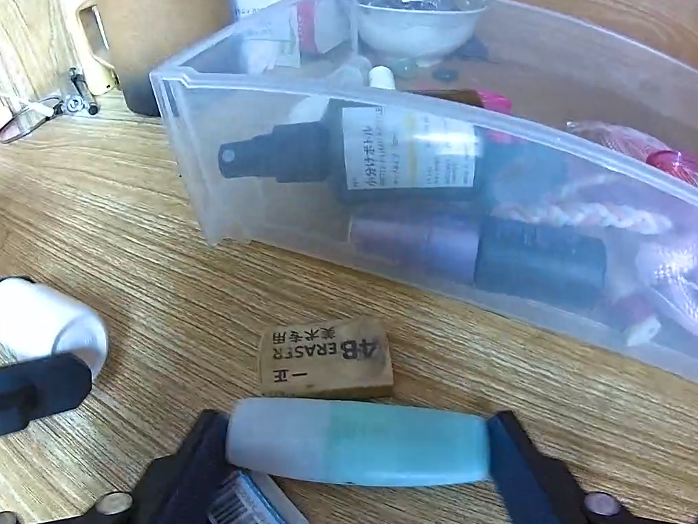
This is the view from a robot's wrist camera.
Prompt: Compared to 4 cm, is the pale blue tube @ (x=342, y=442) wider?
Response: no

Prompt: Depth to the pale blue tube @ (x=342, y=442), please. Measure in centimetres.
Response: 11 cm

